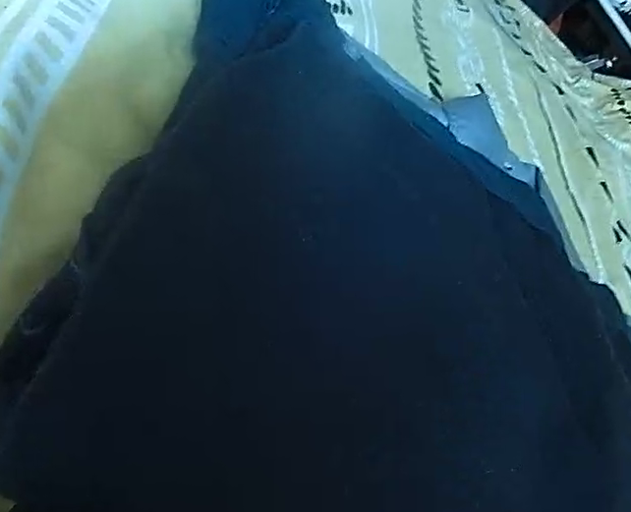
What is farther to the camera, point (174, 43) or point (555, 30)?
point (555, 30)

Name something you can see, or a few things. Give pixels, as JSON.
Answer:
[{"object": "sweater", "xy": [331, 334]}]

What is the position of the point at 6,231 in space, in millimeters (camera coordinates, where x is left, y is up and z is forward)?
(67, 5, 118)

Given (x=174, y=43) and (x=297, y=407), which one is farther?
(x=174, y=43)

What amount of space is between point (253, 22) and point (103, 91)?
101 millimetres

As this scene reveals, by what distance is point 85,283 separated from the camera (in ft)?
0.348

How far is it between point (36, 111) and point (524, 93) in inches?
26.23

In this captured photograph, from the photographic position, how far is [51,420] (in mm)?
87

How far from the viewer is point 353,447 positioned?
0.417 feet

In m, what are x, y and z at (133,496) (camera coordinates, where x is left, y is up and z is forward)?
(0.031, -0.039, 0.089)

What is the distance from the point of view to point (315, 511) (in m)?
0.112

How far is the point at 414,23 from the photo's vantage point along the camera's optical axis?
1.632ft

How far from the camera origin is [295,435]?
0.391 ft

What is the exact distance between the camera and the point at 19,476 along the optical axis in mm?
79

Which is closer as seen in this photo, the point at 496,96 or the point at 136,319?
the point at 136,319

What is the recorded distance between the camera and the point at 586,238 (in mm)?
583

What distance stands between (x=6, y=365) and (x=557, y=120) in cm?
78.3
